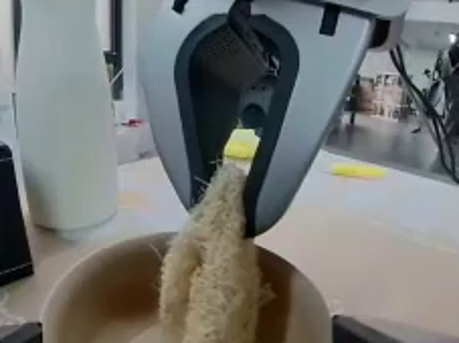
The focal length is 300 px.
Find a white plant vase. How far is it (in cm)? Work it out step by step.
Location: (65, 128)
Edge pixels: (16, 92), (107, 87)
Span in the image = √((107 - 16)² + (92 - 87)²) = 91 px
Actual span ≈ 7.6 cm
Distance from the camera = focal length · actual span / span in the image = 300 · 7.6 / 91 = 25.1 cm
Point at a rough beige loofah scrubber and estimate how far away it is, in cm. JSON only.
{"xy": [209, 289], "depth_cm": 12.3}
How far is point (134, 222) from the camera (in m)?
0.288
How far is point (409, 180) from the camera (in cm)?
42.9
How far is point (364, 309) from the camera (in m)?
0.178
